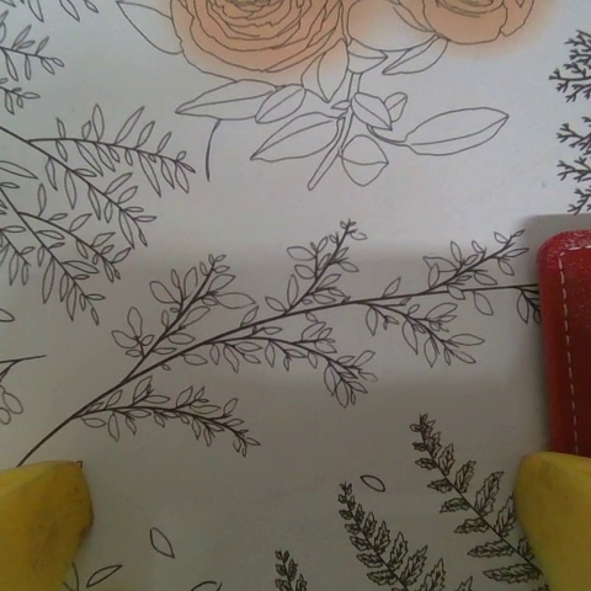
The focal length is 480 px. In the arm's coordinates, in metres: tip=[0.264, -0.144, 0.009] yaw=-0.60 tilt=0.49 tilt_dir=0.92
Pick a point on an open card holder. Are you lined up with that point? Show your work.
Open card holder: at (585, 351)
Where the gripper would land: (317, 471)
Error right in the image: about 0.051 m
Error up in the image: about 0.023 m
Image right, in the arm's axes = (cos(yaw), sin(yaw)) = (cos(-0.60), sin(-0.60)) = (0.825, -0.565)
Image up, in the arm's axes = (-sin(yaw), cos(yaw)) = (0.565, 0.825)
Move = error right * image right + error up * image up = 0.051 * (0.825, -0.565) + 0.023 * (0.565, 0.825) = (0.055, -0.010) m
New position = tip + move = (0.264, -0.144) + (0.055, -0.010) = (0.319, -0.154) m
Length of the move = sqrt(0.055^2 + (-0.010)^2) = 0.056 m
Lined up (within 0.02 m)? 0.056 >= 0.02, so no
